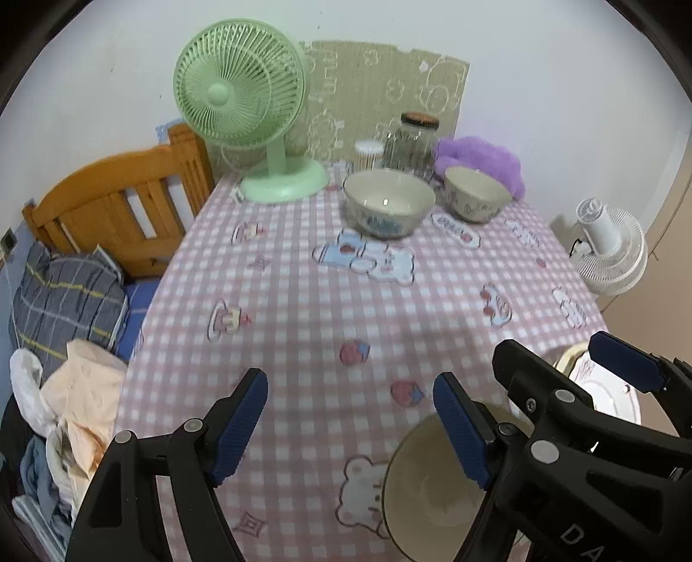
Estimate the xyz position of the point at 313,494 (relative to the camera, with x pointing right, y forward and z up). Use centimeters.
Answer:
(-3.0, 18.0, -16.2)

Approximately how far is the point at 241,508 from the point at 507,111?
0.792 meters

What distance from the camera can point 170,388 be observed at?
0.224m

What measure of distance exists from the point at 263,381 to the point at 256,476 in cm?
14.2

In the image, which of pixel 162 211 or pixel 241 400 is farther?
pixel 162 211

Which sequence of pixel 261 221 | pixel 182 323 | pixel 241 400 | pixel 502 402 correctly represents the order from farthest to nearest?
pixel 261 221 → pixel 182 323 → pixel 502 402 → pixel 241 400

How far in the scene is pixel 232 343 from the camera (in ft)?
0.862

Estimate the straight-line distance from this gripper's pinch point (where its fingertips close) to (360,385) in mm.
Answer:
122

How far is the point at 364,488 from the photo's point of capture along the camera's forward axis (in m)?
0.186

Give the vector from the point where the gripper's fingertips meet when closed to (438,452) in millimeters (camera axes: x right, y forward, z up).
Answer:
(59, 16, -63)

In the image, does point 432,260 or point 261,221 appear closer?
point 432,260

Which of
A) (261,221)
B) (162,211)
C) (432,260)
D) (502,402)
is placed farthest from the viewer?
(162,211)

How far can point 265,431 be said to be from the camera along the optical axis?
21.1 centimetres

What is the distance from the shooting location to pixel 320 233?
1.225 ft

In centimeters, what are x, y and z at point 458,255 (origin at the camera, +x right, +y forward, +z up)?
(16.0, 36.1, 6.8)

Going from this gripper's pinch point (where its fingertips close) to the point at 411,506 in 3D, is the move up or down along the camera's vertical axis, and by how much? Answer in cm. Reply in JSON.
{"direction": "down", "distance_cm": 9.1}

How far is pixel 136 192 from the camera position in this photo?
49.0cm

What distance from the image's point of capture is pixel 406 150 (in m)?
0.418

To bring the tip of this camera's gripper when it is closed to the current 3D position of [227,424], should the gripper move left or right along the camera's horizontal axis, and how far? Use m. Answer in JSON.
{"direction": "left", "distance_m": 0.041}

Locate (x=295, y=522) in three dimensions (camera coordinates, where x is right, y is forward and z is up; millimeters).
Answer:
(-44, 162, -185)

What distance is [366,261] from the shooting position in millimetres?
343

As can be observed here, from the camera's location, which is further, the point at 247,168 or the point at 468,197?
the point at 247,168

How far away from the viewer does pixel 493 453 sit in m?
0.065

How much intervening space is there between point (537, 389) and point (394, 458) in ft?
0.339

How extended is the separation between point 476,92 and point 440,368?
55.4cm

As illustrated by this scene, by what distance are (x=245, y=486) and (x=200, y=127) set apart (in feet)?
1.464
